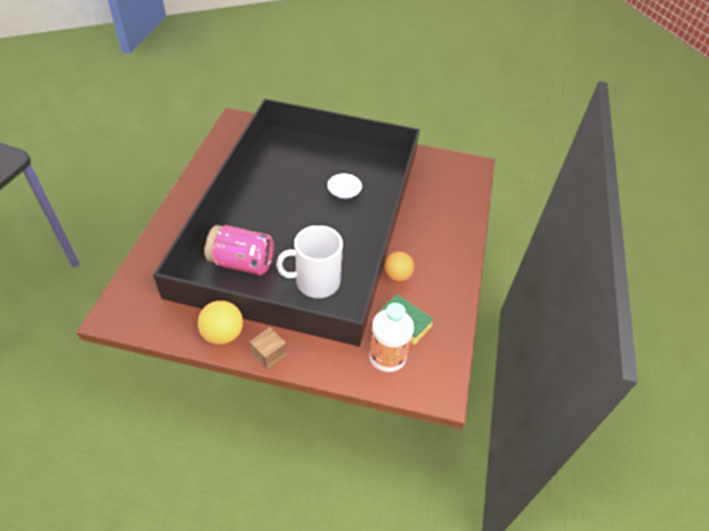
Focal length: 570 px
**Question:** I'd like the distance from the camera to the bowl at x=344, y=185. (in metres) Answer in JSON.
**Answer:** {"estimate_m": 1.34}

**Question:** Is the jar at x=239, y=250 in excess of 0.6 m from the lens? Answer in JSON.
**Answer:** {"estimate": true}

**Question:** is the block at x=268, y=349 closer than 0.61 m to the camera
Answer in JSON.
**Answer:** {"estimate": false}

